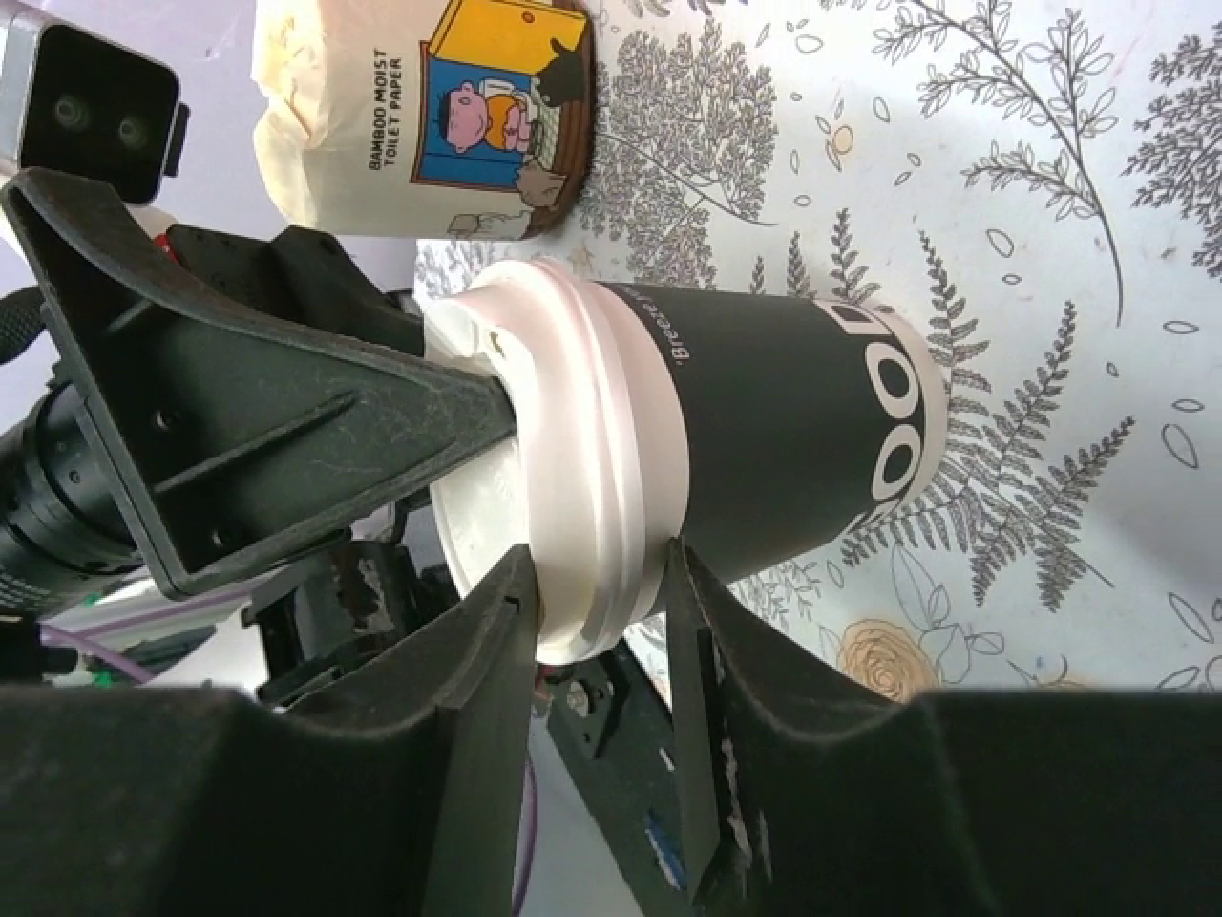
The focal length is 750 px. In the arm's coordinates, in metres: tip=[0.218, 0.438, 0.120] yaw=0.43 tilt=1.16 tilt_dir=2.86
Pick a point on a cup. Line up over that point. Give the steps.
Cup: at (745, 425)
Going straight down, the gripper lands at: (804, 523)
Offset right in the picture ≈ 0.008 m (as if seen from straight overhead; perspective puts the point's pixel left of the landing spot)
Offset up in the picture ≈ 0.026 m
Picture right, in the arm's axes = (cos(yaw), sin(yaw)) = (cos(0.43), sin(0.43)) = (0.909, 0.417)
Picture up, in the arm's axes = (-sin(yaw), cos(yaw)) = (-0.417, 0.909)
Move = offset right × picture right + offset up × picture up = 0.008 × (0.909, 0.417) + 0.026 × (-0.417, 0.909) = (-0.004, 0.027) m
Goal = tip + move = (0.218, 0.438) + (-0.004, 0.027) = (0.214, 0.465) m
Length of the move = √((-0.004)² + 0.027²) = 0.027 m
Lined up before moving (within 0.02 m)? 0.027 ≥ 0.02, so no
